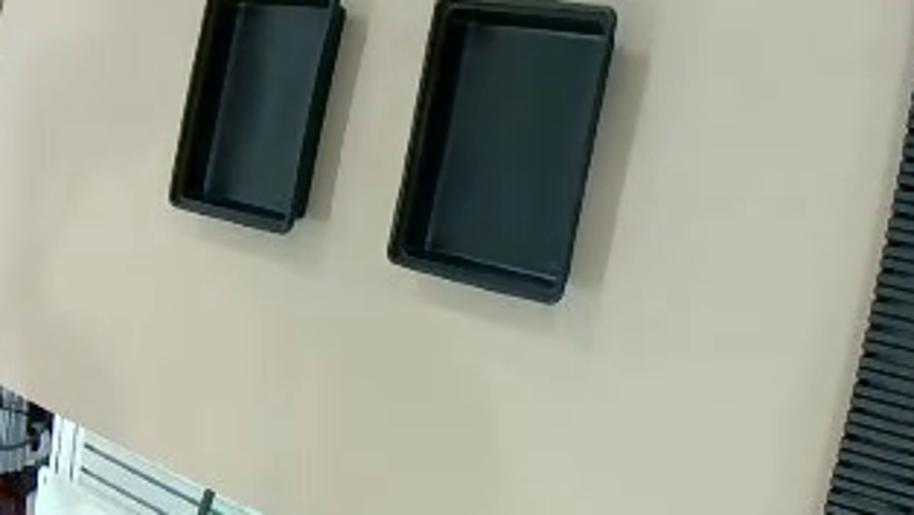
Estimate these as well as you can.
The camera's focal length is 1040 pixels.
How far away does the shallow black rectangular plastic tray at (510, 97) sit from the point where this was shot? Maybe 69.6cm.
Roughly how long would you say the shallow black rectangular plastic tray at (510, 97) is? close to 19.0cm
